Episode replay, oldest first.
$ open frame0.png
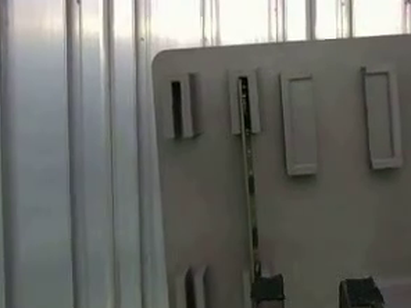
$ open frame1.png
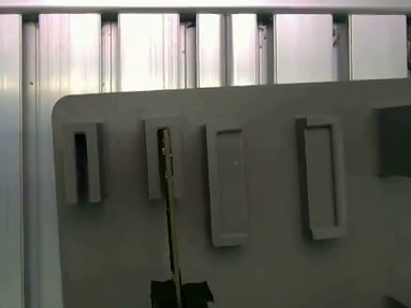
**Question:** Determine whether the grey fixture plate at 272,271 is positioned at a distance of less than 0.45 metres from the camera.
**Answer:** yes

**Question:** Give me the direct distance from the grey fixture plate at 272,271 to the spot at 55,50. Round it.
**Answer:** roughly 0.15 metres

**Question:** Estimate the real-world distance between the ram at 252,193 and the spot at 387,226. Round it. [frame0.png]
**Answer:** roughly 0.08 metres

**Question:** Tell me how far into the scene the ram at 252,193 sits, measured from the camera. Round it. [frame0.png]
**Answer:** roughly 0.32 metres

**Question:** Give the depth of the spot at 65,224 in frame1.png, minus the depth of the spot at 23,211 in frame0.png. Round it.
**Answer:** -0.15 metres

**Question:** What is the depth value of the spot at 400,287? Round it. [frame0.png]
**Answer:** roughly 0.31 metres

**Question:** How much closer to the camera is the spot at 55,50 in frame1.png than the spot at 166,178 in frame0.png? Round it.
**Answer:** 0.12 metres

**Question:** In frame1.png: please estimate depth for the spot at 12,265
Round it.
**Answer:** roughly 0.21 metres

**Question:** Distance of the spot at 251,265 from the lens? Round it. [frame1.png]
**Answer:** roughly 0.21 metres

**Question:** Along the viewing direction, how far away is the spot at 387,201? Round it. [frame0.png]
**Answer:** roughly 0.31 metres

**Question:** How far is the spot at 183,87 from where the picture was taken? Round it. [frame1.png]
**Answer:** roughly 0.21 metres

